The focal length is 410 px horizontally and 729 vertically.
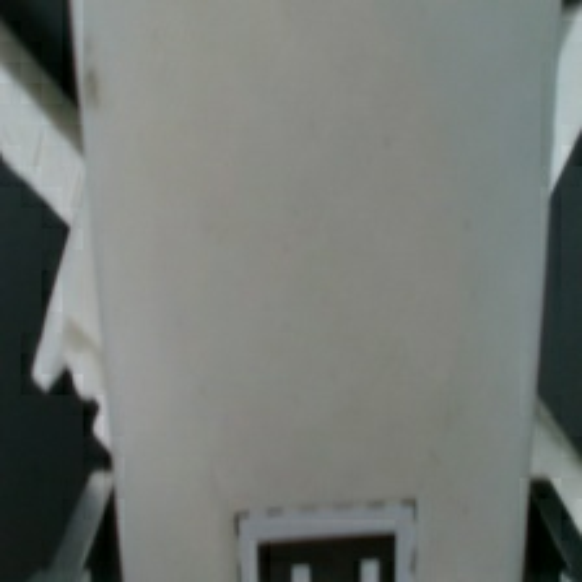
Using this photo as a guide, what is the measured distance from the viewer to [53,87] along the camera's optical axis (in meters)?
0.200

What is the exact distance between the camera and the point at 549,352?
230 mm

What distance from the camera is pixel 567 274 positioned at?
0.223 m

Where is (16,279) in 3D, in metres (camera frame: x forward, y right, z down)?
(0.236, -0.159, -0.002)

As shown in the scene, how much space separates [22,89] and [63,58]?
0.091 ft

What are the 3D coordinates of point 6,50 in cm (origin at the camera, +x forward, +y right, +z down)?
(19.2, -13.5, -6.2)

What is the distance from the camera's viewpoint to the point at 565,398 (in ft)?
0.768

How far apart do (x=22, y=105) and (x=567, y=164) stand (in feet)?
0.885

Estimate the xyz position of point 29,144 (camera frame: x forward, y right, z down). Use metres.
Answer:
(0.193, -0.124, -0.037)

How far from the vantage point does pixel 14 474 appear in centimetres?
25.3

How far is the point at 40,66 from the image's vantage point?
0.205m

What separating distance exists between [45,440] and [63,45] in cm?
13.1

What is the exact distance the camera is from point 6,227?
23.1 cm

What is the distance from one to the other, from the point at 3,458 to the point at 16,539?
0.105 ft

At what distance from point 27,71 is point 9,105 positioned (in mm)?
12

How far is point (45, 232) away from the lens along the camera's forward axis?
0.230 meters

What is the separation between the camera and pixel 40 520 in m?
0.257

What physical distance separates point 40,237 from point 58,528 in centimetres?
10.4
